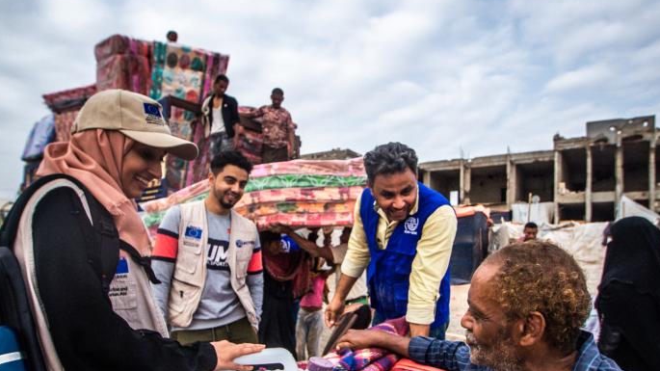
> Guess how far the beige baseball cap seen at column 132, row 120 is from the lens.
(a) 5.3 inches
(b) 21.2 inches
(c) 10.6 inches
(d) 42.3 inches
(d)
> The beige baseball cap seen at column 132, row 120: how long?
(a) 4.8 inches
(b) 9.5 inches
(b)
